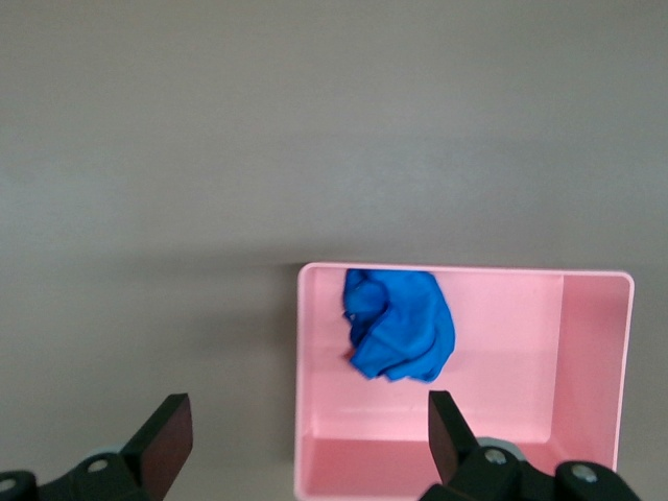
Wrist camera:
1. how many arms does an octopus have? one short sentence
An octopus has eight arms.
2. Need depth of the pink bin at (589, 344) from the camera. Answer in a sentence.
Its depth is about 17.5 inches.
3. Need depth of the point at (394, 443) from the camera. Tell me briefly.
About 19.6 inches from the camera.
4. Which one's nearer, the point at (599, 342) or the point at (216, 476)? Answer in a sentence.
The point at (599, 342) is in front.
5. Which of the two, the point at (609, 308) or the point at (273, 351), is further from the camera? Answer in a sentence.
The point at (273, 351) lies farther out.
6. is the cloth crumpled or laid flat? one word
Crumpled
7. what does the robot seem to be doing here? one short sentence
It seems to be putting a cloth into a bin or taking it out.
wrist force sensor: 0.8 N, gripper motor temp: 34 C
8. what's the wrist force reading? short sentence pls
The wrist force sensor reads 0.8 N.
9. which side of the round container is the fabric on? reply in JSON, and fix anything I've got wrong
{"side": "left", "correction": "the container is rectangular, not round"}
